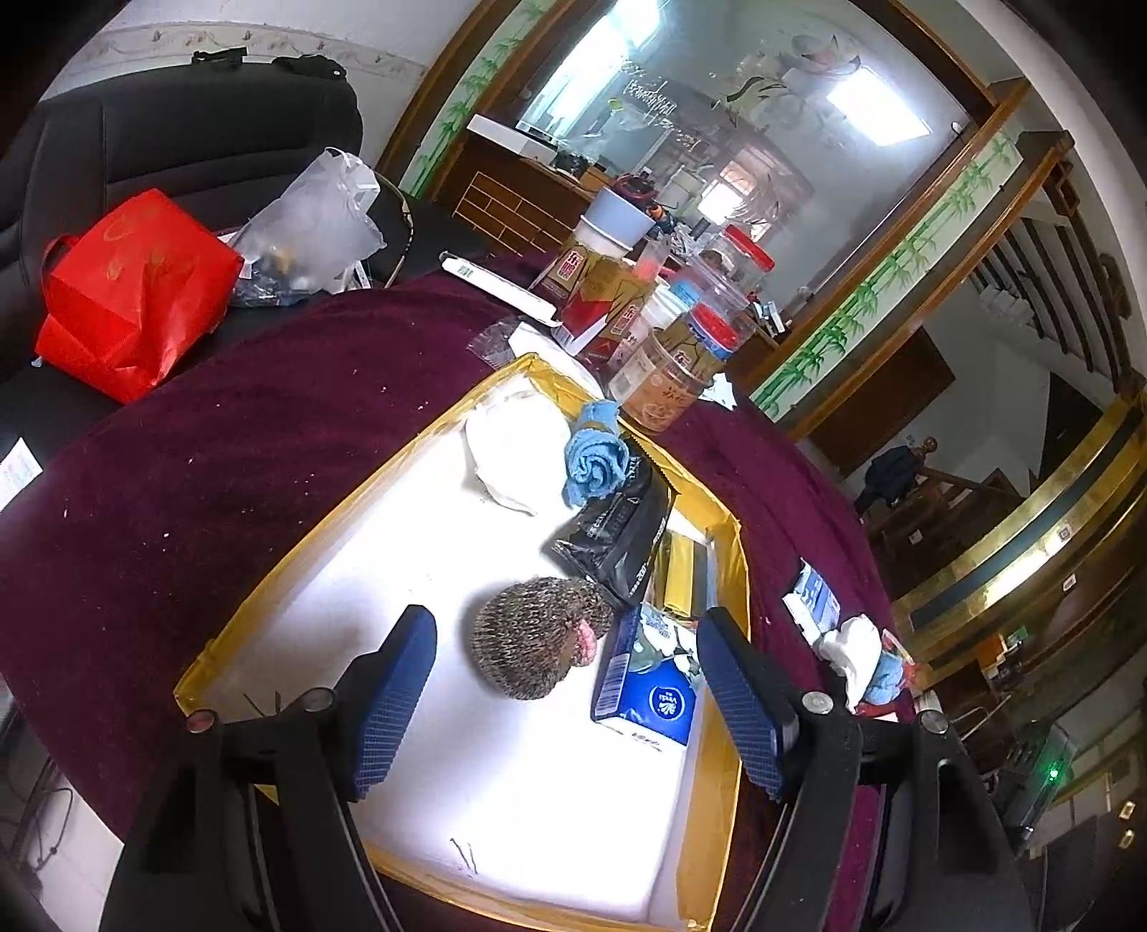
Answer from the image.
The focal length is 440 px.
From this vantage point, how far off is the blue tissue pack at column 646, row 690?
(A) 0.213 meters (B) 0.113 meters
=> A
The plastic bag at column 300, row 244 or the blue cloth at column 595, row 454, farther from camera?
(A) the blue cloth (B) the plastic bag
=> B
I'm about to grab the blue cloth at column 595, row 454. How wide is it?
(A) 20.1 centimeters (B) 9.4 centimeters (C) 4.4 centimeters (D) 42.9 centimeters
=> C
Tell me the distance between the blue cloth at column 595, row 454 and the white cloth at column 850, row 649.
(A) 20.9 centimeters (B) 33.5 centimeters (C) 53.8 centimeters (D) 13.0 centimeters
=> B
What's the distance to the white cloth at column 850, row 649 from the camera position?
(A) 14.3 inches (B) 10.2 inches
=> A
